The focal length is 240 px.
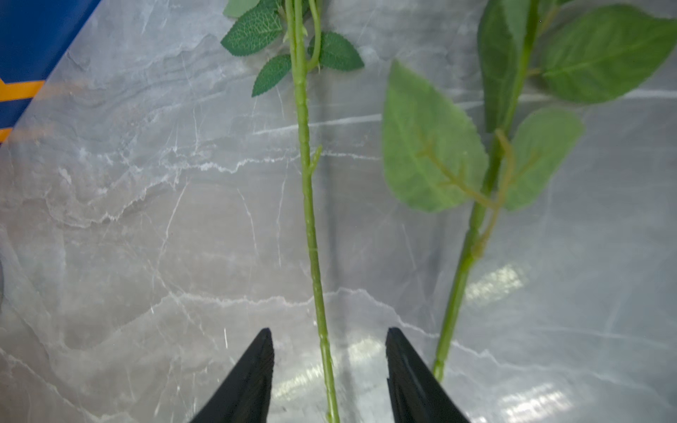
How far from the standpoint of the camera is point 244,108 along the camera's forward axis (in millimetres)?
159

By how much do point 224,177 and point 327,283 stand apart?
96 millimetres

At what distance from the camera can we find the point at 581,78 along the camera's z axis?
0.097m

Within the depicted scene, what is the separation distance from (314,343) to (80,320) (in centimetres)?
22.4

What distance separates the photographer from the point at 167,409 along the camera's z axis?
173 mm

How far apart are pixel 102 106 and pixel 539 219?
0.322 m

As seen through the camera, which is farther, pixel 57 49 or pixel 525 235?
pixel 57 49

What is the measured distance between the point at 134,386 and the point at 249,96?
0.225m

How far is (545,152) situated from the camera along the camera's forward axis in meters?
0.099

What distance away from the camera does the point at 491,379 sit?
0.109 metres

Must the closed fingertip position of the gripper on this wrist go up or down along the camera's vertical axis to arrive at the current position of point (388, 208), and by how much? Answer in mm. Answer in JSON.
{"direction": "up", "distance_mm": 48}

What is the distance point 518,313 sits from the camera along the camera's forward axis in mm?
107

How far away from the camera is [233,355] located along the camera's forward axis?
15.6 centimetres

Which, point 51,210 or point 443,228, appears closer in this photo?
point 443,228

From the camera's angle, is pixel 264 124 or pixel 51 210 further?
pixel 51 210

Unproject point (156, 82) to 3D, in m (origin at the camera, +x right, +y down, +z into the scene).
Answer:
(-0.137, -0.090, 0.187)

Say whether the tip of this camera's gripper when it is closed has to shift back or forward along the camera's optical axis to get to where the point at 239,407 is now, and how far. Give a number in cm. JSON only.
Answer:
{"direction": "back", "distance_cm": 3.2}

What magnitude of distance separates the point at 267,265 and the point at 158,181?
0.112m

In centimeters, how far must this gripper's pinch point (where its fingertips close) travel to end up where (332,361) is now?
5.1

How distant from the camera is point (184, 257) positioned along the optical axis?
0.172 metres

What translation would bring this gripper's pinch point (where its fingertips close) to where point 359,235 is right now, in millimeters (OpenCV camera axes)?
(17, -34, 37)

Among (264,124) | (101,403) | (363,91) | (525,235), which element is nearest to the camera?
(525,235)

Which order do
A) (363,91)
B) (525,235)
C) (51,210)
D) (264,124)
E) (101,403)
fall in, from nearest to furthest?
(525,235), (363,91), (264,124), (101,403), (51,210)

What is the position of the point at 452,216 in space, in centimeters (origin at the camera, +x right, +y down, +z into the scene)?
(6.0, 0.6, 11.6)

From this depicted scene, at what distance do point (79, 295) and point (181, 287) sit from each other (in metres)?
0.124

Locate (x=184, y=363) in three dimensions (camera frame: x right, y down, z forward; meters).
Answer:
(-0.103, 0.107, 0.169)

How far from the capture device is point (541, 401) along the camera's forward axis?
10.3 centimetres
